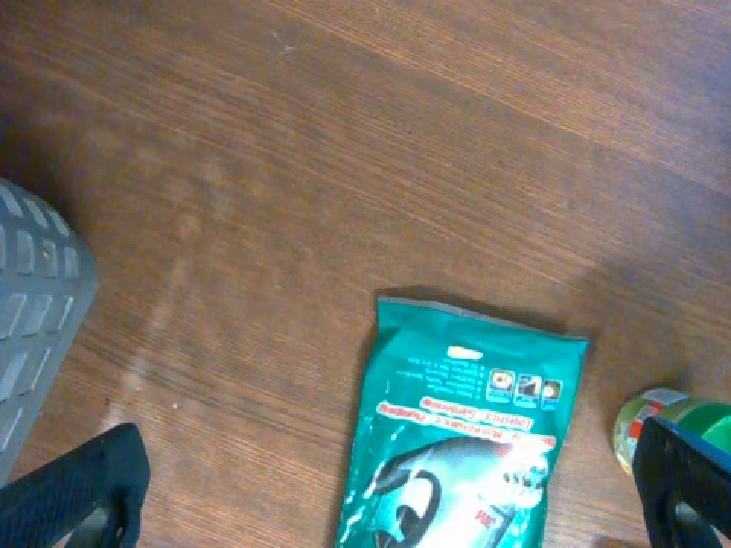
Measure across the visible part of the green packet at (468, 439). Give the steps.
Actual span ~ 12.8 cm
Edges: (357, 419), (556, 456)
Span in the image = sqrt((556 - 357)**2 + (456 - 419)**2) = 202 px
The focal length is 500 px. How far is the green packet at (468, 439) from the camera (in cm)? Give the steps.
Depth = focal length * actual span / span in the image = 500 * 12.8 / 202 = 31.7 cm
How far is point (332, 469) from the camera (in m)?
0.326
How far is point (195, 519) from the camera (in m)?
0.319
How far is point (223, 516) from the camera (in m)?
0.320
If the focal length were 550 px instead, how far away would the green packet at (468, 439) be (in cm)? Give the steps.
Depth = focal length * actual span / span in the image = 550 * 12.8 / 202 = 34.9 cm
